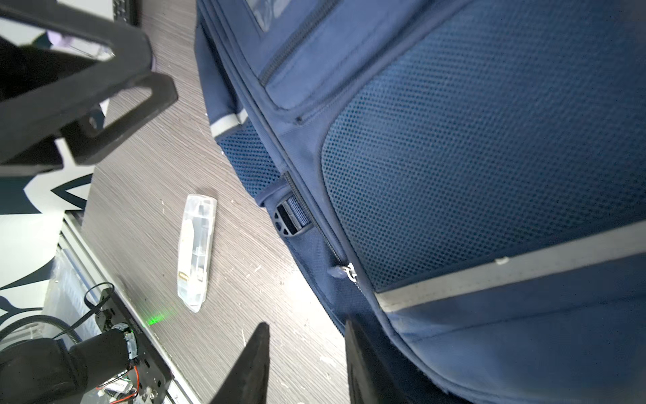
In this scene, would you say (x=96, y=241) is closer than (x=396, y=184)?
No

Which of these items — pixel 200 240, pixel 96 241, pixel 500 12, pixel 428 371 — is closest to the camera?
pixel 500 12

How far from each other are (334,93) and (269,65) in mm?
47

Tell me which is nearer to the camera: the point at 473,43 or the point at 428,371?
the point at 473,43

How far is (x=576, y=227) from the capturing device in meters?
0.081

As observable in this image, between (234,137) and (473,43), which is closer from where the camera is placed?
(473,43)

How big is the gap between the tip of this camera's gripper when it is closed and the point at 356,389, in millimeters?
25

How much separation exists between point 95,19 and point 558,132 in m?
0.188

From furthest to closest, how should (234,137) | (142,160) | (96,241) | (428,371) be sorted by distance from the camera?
1. (96,241)
2. (142,160)
3. (234,137)
4. (428,371)

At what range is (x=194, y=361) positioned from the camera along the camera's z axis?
30.7cm

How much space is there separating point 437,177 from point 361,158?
0.035 m

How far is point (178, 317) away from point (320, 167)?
0.323 meters

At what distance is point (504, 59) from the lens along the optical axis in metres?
0.082

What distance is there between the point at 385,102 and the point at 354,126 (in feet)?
0.055

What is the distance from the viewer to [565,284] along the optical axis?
8.4 centimetres

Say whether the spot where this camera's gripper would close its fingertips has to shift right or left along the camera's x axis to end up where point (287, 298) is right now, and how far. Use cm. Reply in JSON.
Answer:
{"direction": "left", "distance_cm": 2.3}

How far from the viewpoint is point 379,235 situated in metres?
0.117

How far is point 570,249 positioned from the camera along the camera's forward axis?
0.270ft

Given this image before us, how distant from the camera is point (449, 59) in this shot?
0.089 meters

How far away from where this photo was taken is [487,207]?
9.4cm

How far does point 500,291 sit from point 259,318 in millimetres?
231

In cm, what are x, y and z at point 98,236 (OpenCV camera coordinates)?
(-39.4, 5.8, 42.2)

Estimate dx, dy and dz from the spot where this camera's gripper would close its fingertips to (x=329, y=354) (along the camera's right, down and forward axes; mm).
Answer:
(20, 87, 126)

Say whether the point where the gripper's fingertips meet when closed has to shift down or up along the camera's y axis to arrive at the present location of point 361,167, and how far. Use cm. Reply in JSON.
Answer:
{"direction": "up", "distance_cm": 6.7}

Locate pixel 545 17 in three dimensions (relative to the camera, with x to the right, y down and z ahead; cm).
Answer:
(7.9, -5.8, 7.6)

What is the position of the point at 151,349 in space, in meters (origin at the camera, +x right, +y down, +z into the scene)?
(-0.238, 0.206, 0.341)

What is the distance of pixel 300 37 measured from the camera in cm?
11.6
